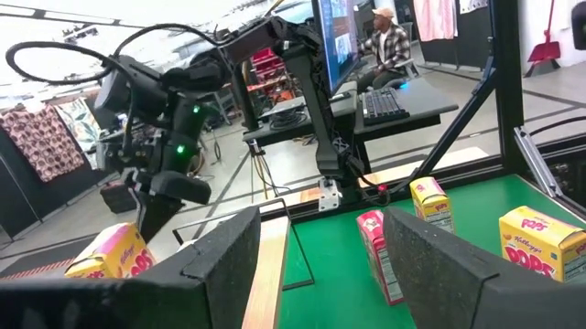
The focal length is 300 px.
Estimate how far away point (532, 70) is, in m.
3.794
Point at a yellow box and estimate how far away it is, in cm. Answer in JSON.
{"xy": [542, 241], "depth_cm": 31.9}
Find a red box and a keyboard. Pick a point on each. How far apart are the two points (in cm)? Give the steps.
Red box: pixel (369, 219), depth ≈ 44.5 cm
Keyboard: pixel (383, 110), depth ≈ 110.1 cm
Offset in the image plane ≈ 36.2 cm
Depth offset = 110.1 - 44.5 = 65.6 cm
Straight-line distance = √(offset in the image plane² + depth offset²) = √(36.2² + 65.6²) = 74.9 cm
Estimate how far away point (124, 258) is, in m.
0.304
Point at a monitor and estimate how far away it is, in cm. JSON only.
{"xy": [332, 17], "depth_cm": 102.9}
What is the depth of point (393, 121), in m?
1.044
